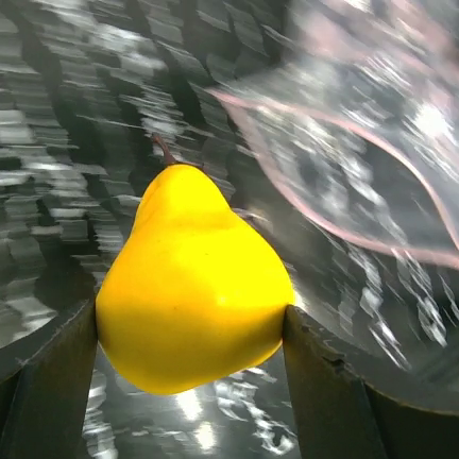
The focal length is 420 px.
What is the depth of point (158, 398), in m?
0.338
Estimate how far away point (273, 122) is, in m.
0.389
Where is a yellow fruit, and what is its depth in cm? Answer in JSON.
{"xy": [197, 292], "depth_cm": 12.8}
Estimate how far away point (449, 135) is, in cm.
46.2
